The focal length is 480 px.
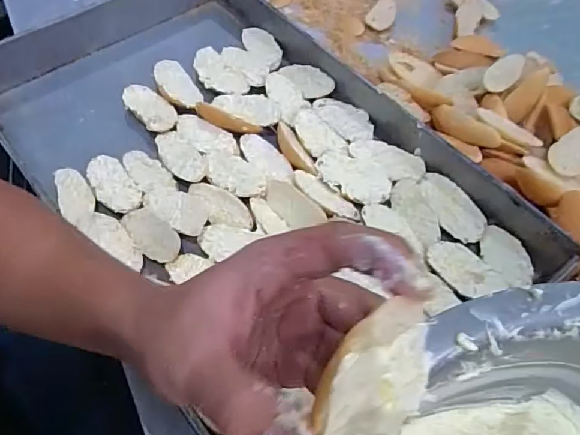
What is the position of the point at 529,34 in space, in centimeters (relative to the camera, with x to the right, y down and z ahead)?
(34.5, -26.3, 70.7)

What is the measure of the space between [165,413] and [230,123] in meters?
0.320

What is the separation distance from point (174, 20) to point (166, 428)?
0.550 meters

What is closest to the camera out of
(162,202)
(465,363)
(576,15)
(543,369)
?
(465,363)

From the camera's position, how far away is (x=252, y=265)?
0.194 m

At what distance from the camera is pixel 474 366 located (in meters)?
0.313

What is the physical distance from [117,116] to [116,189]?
4.85 inches

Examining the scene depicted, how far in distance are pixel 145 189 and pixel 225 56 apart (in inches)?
8.78

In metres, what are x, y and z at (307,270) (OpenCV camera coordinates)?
(0.007, 0.020, 0.182)

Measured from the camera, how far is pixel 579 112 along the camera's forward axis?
0.583m

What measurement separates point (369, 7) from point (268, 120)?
0.284 metres

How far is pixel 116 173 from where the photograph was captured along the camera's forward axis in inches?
20.76

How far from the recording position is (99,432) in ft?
1.561

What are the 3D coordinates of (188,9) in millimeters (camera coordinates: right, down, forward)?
(-149, -303, 705)

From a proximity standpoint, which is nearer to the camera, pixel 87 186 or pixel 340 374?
pixel 340 374

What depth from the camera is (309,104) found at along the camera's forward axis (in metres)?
0.590

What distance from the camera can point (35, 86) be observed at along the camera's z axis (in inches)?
23.84

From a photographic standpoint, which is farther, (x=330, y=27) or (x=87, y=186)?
(x=330, y=27)

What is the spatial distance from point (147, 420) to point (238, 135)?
1.055ft

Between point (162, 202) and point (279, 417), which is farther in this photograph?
point (162, 202)

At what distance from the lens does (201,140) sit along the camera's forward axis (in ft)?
1.824

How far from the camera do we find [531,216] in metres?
0.462

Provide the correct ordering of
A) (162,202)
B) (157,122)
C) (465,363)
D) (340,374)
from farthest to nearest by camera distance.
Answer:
1. (157,122)
2. (162,202)
3. (465,363)
4. (340,374)
